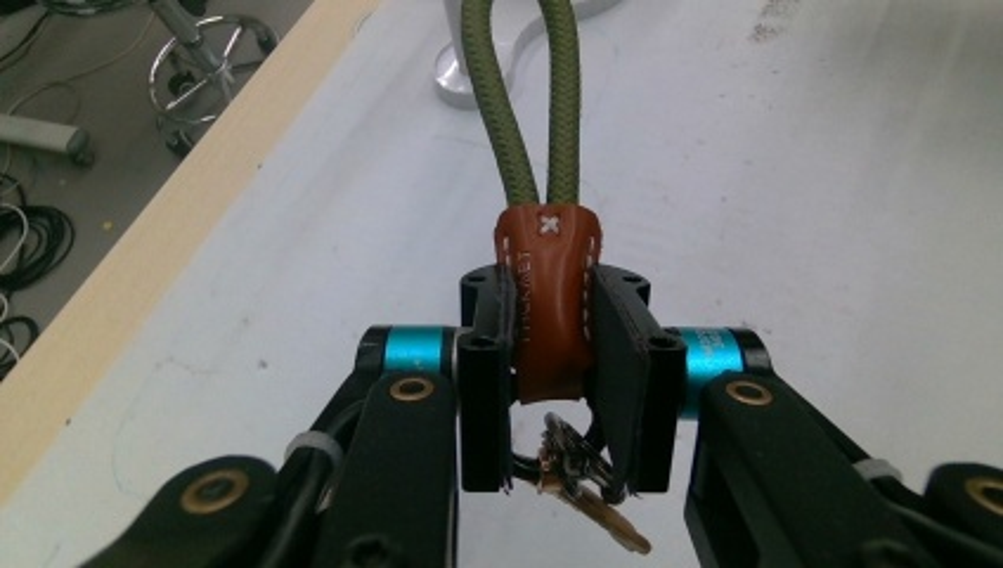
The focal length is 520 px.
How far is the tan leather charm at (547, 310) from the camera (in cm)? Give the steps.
Physical span ≈ 4.4 cm
Endpoints: (547, 204), (547, 398)
Apparent span = 398 − 204 = 194 px
Distance = focal length × physical span / apparent span = 520 × 4.4 / 194 = 11.8 cm
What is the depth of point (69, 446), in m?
0.302
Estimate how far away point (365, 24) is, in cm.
41.3
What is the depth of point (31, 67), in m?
1.423
